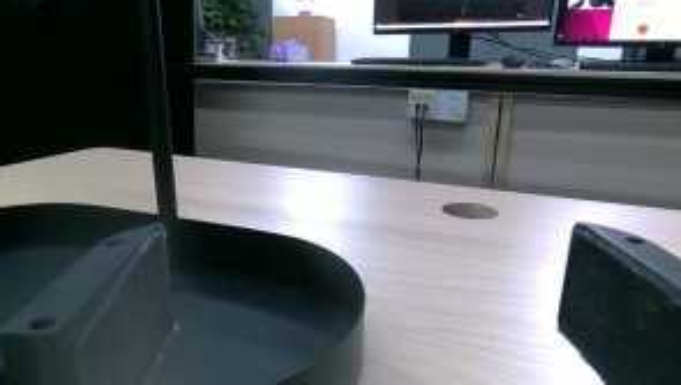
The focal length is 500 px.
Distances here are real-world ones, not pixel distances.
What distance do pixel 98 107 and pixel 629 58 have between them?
1599mm

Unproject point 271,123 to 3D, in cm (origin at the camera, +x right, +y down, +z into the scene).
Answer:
(-22.9, -22.7, 166.2)

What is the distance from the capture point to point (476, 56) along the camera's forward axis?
191.0 cm

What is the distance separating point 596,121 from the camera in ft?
4.34

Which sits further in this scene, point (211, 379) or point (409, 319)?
point (409, 319)

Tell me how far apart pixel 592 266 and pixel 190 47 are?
1.71 m

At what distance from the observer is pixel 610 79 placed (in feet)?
4.00

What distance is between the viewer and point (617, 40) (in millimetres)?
1556

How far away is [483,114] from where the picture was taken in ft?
4.76

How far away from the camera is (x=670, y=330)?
7.0 cm

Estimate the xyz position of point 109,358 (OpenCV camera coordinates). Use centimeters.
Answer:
(-3.4, 2.4, 7.1)

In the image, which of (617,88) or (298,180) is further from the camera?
(617,88)

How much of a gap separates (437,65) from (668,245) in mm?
1283

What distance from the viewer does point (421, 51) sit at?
2014 millimetres

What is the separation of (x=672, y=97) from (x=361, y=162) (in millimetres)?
824

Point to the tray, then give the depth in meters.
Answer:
(296, 323), 0.249 meters

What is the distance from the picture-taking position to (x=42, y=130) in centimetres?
116.5

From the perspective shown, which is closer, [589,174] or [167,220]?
[167,220]
